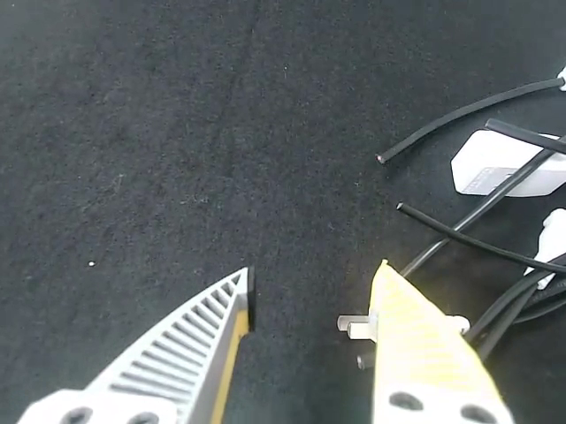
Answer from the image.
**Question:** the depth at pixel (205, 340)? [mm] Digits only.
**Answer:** 94

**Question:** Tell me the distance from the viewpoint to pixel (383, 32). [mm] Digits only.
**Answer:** 256

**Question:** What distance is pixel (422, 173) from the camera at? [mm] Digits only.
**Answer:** 209

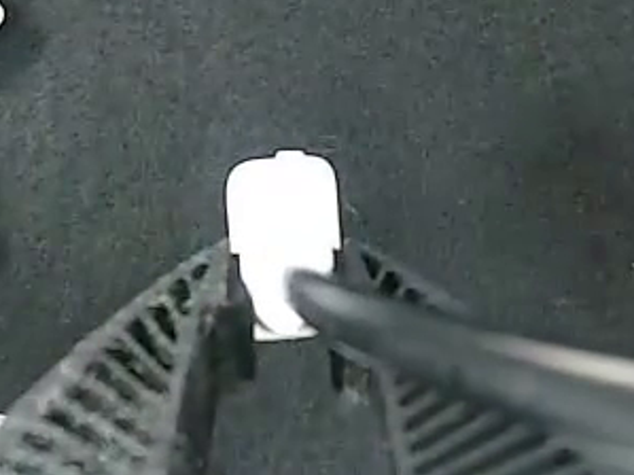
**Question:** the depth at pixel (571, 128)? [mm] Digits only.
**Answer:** 213

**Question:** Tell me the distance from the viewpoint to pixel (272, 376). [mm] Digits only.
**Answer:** 211

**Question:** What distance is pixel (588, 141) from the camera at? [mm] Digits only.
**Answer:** 212

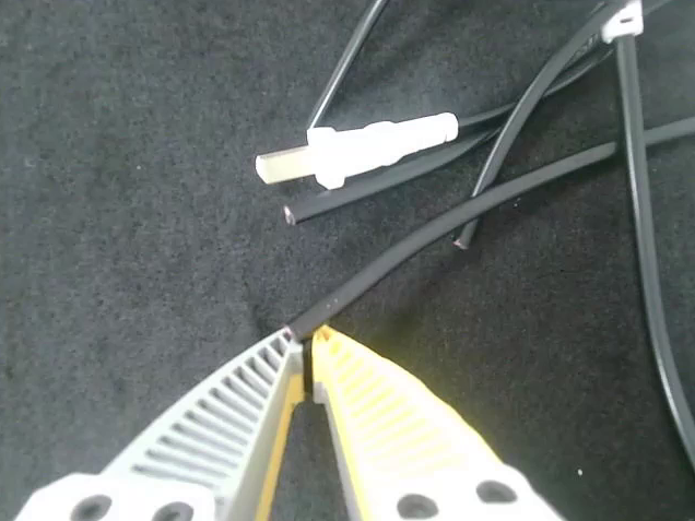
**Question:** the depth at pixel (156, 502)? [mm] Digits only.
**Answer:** 69

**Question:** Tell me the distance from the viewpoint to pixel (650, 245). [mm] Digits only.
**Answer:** 137

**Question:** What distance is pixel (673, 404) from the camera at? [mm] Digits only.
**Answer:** 132

